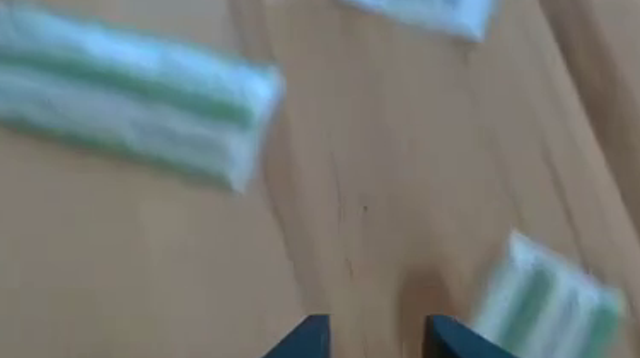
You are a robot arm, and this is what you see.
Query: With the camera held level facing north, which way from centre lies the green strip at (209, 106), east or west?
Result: west
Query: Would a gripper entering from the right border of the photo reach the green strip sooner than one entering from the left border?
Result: no
